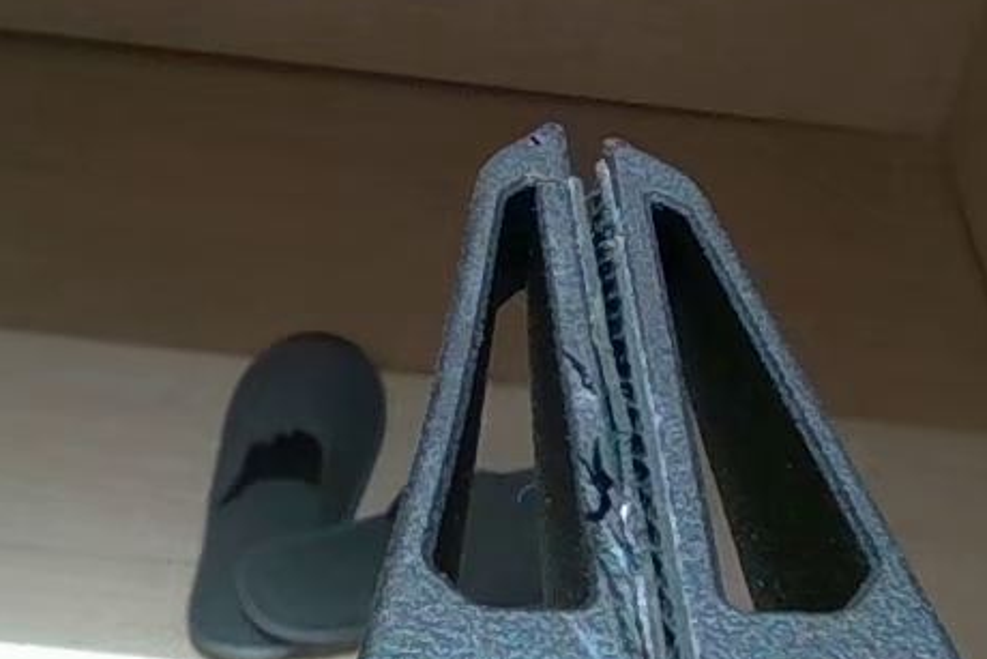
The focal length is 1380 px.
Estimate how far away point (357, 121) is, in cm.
130.9
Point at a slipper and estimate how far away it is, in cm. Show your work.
Pixel: (299, 434)
Edge pixels: (213, 478), (348, 522)
Size in the image = sqrt((348 - 213)^2 + (522 - 478)^2) = 142 px
Physical size: about 10.0 cm
Distance = focal length * physical size / size in the image = 1380 * 10.0 / 142 = 97.2 cm
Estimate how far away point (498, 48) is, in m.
1.343
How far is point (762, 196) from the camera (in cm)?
127.7
